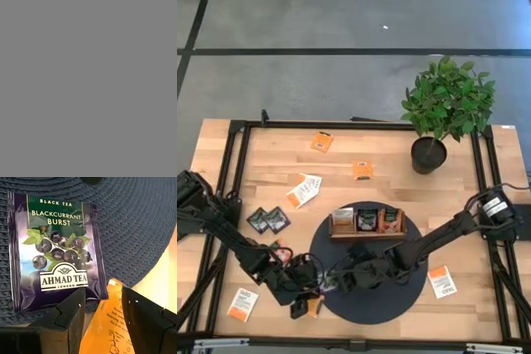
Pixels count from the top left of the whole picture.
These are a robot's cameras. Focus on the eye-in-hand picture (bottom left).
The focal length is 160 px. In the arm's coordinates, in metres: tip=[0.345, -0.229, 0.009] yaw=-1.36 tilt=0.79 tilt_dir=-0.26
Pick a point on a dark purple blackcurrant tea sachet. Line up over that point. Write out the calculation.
Dark purple blackcurrant tea sachet: at (54, 256)
Going straight down, the gripper lands at: (96, 295)
Gap right in the picture ≈ -0.031 m
Gap up in the picture ≈ 0.025 m
Picture right, in the arm's axes = (cos(yaw), sin(yaw)) = (cos(-1.36), sin(-1.36)) = (0.209, -0.978)
Picture up, in the arm's axes = (-sin(yaw), cos(yaw)) = (0.978, 0.209)
Move = gap right × picture right + gap up × picture up = -0.031 × (0.209, -0.978) + 0.025 × (0.978, 0.209) = (0.018, 0.036) m
Target = tip + move = (0.345, -0.229) + (0.018, 0.036) = (0.363, -0.193) m
Length of the move = √(0.018² + 0.036²) = 0.040 m
Lined up before the move (within 0.02 m)? 0.040 ≥ 0.02, so no
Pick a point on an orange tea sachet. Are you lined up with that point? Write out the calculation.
Orange tea sachet: at (106, 321)
Going straight down, the gripper lands at: (96, 295)
Gap right in the picture ≈ 0.010 m
Gap up in the picture ≈ -0.017 m
Picture right, in the arm's axes = (cos(yaw), sin(yaw)) = (cos(-1.36), sin(-1.36)) = (0.209, -0.978)
Picture up, in the arm's axes = (-sin(yaw), cos(yaw)) = (0.978, 0.209)
Move = gap right × picture right + gap up × picture up = 0.010 × (0.209, -0.978) + (-0.017) × (0.978, 0.209) = (-0.015, -0.013) m
Target = tip + move = (0.345, -0.229) + (-0.015, -0.013) = (0.330, -0.242) m
Length of the move = √((-0.015)² + (-0.013)²) = 0.01985 m
Lined up (within 0.02 m)? 0.01985 < 0.02, so yes
